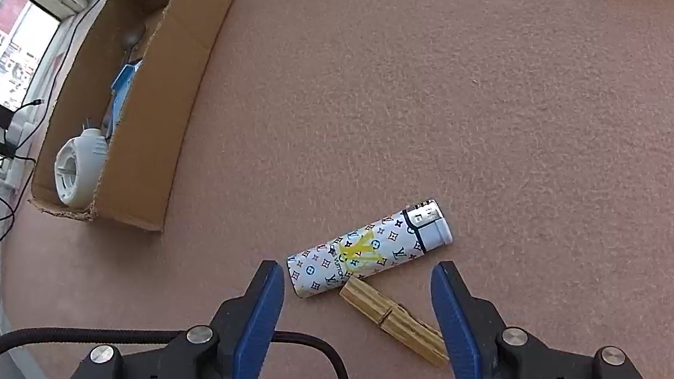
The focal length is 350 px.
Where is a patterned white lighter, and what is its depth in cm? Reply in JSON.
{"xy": [369, 248], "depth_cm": 15.9}
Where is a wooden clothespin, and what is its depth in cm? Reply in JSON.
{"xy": [394, 321], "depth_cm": 14.4}
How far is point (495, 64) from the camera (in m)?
0.175
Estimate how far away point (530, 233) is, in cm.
14.5
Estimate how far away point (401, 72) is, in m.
0.193
